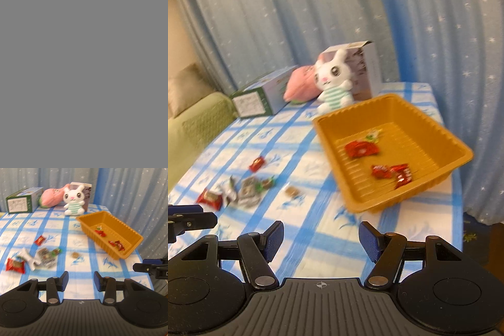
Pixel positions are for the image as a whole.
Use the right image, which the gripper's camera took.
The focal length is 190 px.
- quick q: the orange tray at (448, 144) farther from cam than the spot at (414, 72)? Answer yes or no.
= no
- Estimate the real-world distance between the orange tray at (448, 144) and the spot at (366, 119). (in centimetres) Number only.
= 21.4
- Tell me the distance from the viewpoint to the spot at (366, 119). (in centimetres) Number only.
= 45.1
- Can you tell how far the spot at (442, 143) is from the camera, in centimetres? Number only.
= 30.6
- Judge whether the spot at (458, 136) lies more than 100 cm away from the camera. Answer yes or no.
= no
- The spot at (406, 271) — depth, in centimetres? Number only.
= 20.6
